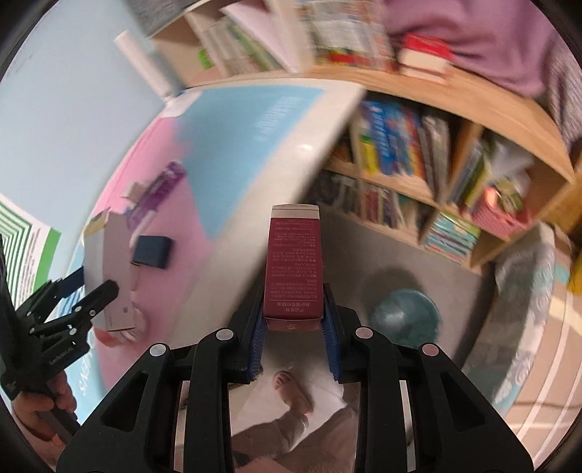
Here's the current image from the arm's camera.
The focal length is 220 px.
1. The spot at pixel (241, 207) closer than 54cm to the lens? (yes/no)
yes
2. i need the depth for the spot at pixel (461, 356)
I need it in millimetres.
Approximately 660mm.
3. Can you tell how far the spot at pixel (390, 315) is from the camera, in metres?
I'd say 0.753m.
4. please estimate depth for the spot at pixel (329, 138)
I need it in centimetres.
31.4cm from the camera.
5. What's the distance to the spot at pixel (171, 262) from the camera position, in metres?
It's roughly 0.305m from the lens.
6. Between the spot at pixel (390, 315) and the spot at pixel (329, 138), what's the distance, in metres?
Straight line: 0.701m.
